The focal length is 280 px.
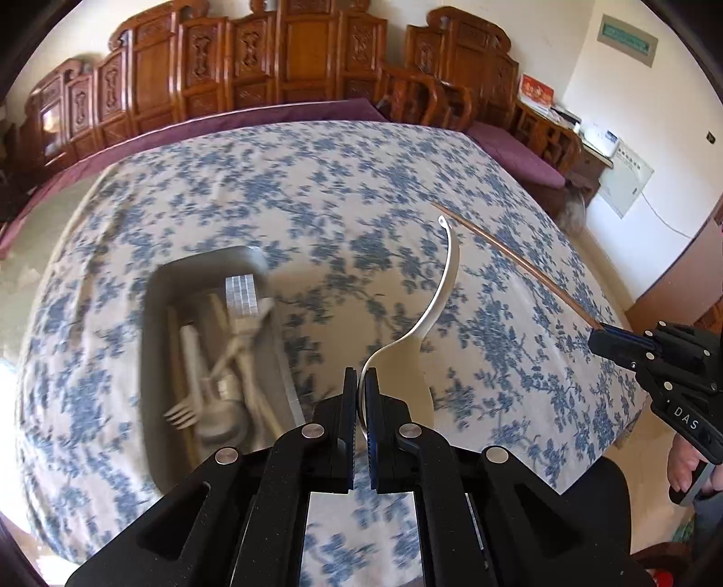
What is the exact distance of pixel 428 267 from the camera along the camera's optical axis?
0.325 metres

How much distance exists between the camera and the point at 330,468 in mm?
68

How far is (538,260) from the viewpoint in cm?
37.4

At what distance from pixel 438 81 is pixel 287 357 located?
2.792 feet

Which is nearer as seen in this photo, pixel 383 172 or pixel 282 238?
pixel 282 238

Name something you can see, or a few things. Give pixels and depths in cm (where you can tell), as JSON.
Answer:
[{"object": "cream spoon", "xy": [441, 289]}, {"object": "grey bin", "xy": [154, 325], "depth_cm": 20.1}, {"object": "fork", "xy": [181, 413], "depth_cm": 18.3}]

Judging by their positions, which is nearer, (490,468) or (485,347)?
(490,468)

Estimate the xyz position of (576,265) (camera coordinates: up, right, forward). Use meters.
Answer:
(0.077, 0.396, 0.394)

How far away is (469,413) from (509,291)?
0.176m

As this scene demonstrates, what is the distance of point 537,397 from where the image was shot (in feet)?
0.809

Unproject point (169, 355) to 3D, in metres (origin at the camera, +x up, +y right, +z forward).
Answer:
(-0.045, -0.181, 0.214)

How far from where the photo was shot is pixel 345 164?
0.437 m

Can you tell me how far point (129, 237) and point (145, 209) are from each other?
67mm

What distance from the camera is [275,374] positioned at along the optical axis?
229 mm

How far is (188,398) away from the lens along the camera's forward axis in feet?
0.646

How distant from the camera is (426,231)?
1.185 ft

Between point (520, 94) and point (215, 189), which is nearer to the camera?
point (215, 189)

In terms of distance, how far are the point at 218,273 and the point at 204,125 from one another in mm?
956
